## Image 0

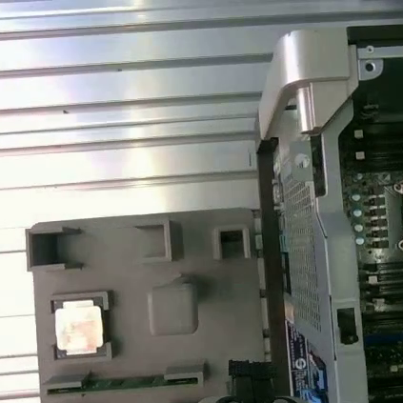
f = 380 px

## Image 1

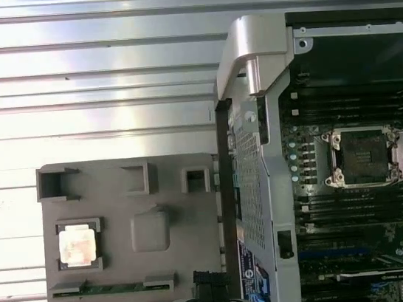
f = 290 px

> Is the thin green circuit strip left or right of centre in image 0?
Left.
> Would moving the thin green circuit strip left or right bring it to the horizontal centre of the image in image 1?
Right.
